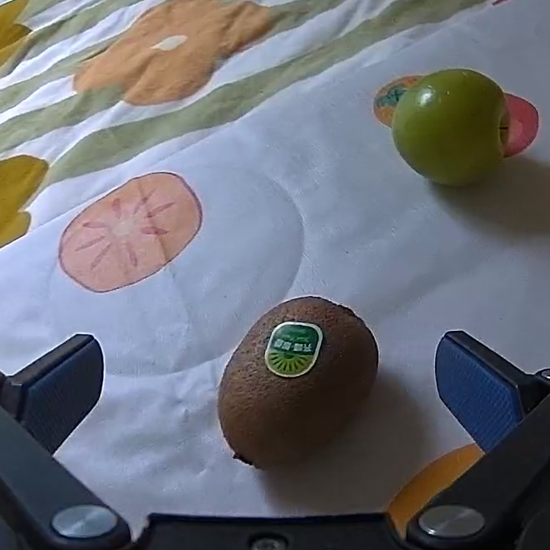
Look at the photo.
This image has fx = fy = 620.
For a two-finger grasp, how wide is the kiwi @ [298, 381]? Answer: about 0.047 m
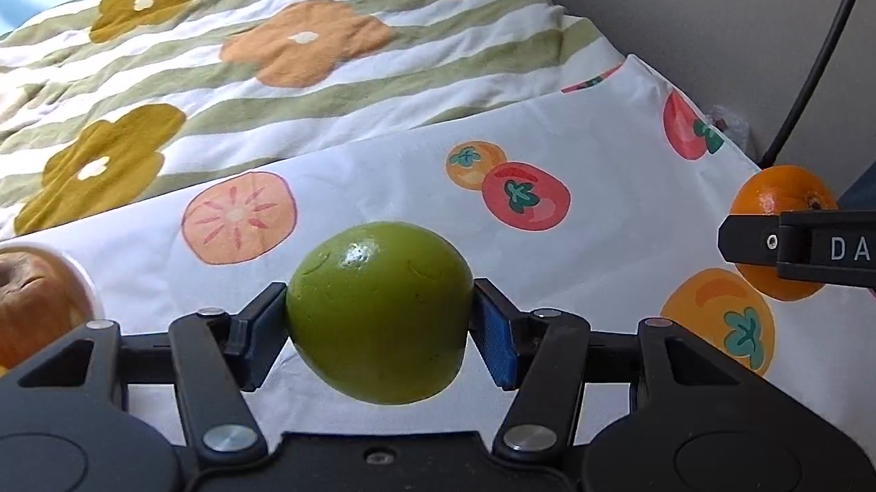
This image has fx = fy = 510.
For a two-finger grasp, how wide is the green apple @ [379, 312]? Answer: about 0.049 m
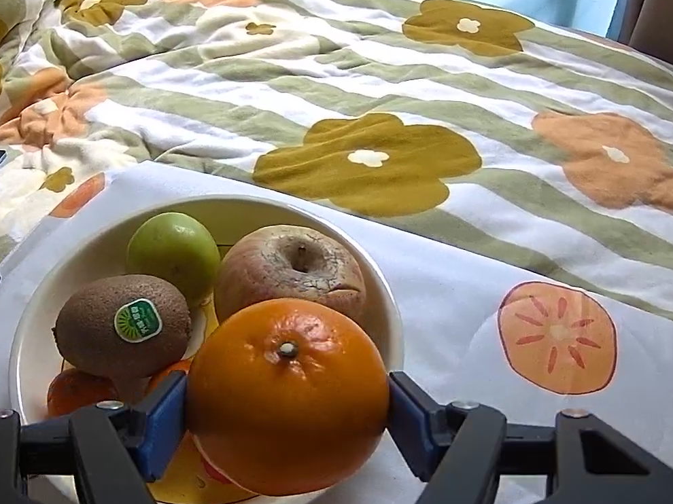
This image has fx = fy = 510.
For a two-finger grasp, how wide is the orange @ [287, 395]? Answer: about 0.051 m
